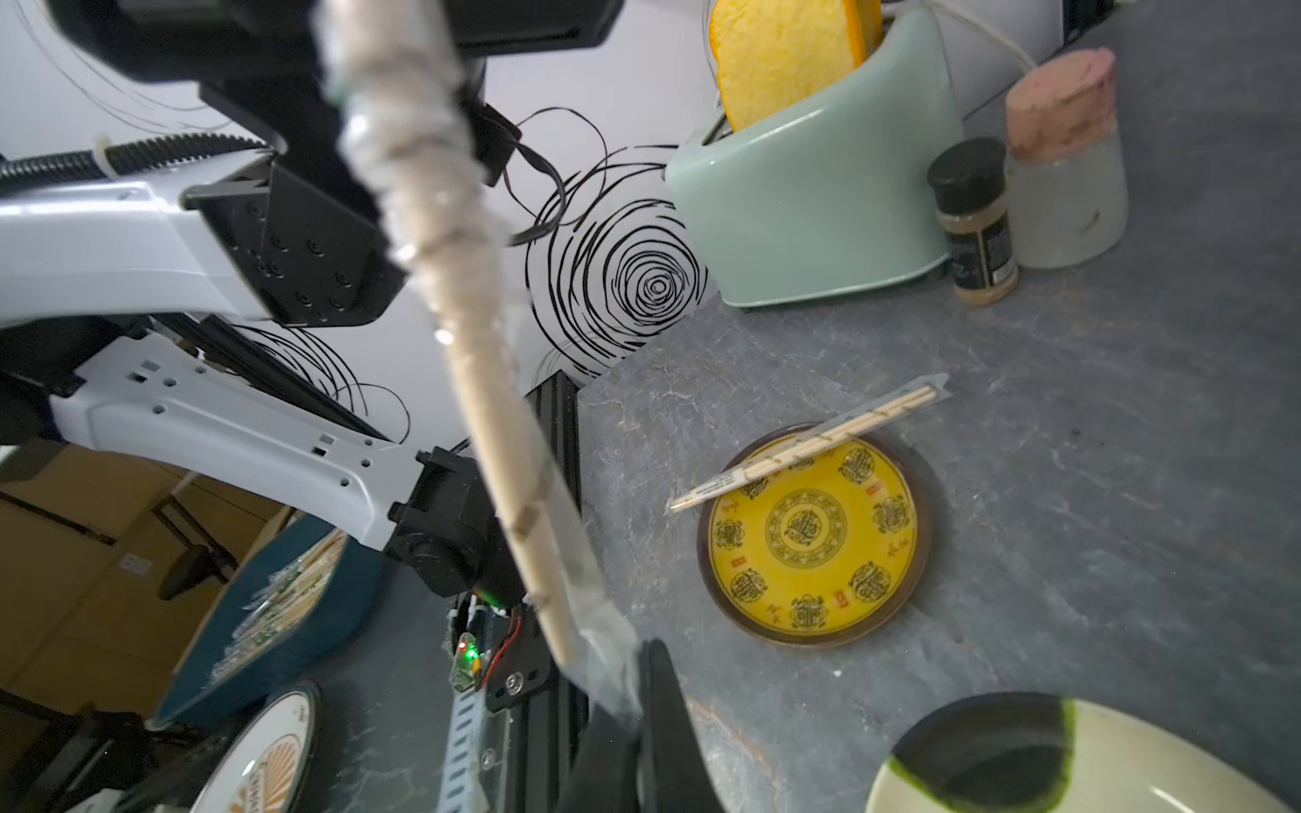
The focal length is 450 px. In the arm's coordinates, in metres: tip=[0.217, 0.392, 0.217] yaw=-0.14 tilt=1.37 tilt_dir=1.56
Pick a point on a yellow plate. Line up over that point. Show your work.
Yellow plate: pixel (815, 543)
Spot straight below the gripper: below the image
Gap right in the image ~ 0.010 m
Gap up in the image ~ 0.134 m
Image right, in the arm's axes = (cos(yaw), sin(yaw)) = (cos(-0.14), sin(-0.14)) = (0.990, -0.140)
Image up, in the arm's axes = (-sin(yaw), cos(yaw)) = (0.140, 0.990)
Move = gap right * image right + gap up * image up = 0.010 * (0.990, -0.140) + 0.134 * (0.140, 0.990) = (0.029, 0.131) m
Target = tip + move = (0.217, 0.392) + (0.029, 0.131) = (0.246, 0.523) m
Length of the move = sqrt(0.029**2 + 0.131**2) = 0.134 m
Lined up already (within 0.02 m)? 0.134 >= 0.02, so no
